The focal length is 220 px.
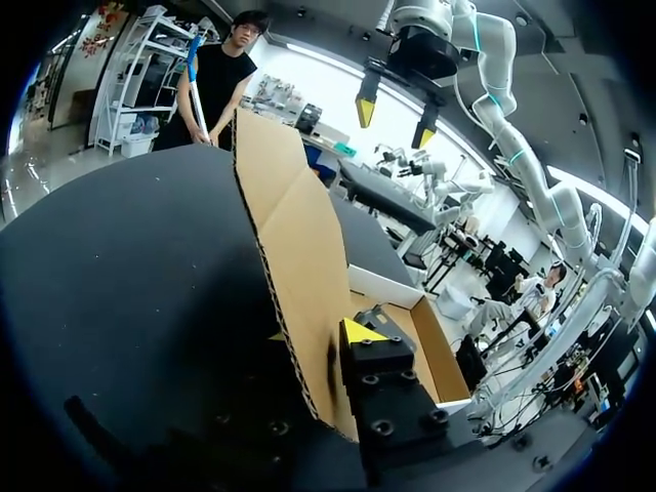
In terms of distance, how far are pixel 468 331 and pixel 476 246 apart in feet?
3.159

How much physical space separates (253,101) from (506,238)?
24.997ft

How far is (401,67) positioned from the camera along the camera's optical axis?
215 mm

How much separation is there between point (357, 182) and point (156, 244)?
124.5cm

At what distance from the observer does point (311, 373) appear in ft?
0.222

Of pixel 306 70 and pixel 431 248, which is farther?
pixel 306 70

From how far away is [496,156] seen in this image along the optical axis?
13.001 ft

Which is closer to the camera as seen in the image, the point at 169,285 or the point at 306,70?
the point at 169,285

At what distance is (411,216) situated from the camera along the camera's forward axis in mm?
1400

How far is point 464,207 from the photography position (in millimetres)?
1584

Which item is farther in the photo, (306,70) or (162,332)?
(306,70)

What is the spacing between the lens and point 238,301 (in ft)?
0.646

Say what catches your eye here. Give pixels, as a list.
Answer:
- lid (298,257)

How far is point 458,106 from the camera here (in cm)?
356.0

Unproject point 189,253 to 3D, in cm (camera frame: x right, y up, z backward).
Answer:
(-16.1, -1.5, -21.1)

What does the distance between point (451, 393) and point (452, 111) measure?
17.555 feet

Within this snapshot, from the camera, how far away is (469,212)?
5.224ft

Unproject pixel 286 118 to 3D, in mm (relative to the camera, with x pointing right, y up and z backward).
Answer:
(-956, 2707, -4176)
